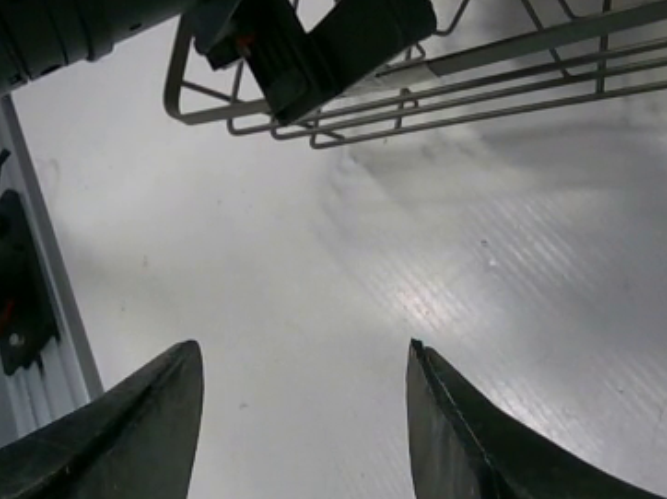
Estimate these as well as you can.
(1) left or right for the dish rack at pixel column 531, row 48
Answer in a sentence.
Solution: Relative to my fingers, the dish rack is on my right.
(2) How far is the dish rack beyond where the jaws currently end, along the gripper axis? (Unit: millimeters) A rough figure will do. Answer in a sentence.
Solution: Along the gripper's pointing direction, the dish rack lies ahead of the fingertips by 139 mm.
